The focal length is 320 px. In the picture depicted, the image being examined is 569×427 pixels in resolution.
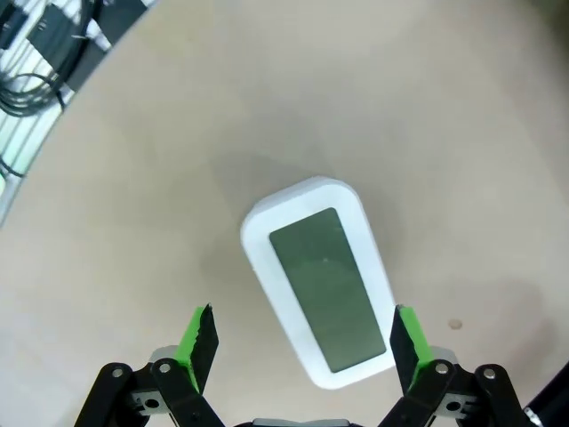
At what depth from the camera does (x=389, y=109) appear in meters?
0.156

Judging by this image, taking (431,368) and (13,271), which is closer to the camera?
(431,368)

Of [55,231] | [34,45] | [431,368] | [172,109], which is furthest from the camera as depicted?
[34,45]

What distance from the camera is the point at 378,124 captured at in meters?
0.158

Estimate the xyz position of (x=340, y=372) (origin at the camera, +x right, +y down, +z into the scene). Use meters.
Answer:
(0.032, 0.075, 0.151)

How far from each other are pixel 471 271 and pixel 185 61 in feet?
0.677

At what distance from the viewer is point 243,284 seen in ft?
0.599

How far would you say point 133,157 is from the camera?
0.170 metres

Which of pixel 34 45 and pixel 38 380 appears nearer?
pixel 38 380

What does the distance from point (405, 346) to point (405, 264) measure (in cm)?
7.5

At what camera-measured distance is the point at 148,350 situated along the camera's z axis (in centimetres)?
19.9

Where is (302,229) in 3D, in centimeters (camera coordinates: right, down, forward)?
(1.1, 0.2, 13.4)

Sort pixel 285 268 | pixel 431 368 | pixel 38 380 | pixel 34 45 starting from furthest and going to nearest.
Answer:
pixel 34 45
pixel 38 380
pixel 285 268
pixel 431 368

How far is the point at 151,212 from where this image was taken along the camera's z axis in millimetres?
176

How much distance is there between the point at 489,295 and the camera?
0.176 meters

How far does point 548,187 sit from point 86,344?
1.126 feet

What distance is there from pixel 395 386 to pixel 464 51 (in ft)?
0.716

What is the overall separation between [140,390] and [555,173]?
25.1 centimetres

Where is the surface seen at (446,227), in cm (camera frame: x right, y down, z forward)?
(9.7, 0.2, 16.8)

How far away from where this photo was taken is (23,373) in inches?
8.76

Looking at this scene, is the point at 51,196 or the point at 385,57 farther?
the point at 51,196

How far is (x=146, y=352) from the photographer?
200 millimetres

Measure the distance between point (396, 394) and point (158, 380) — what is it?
18.0cm
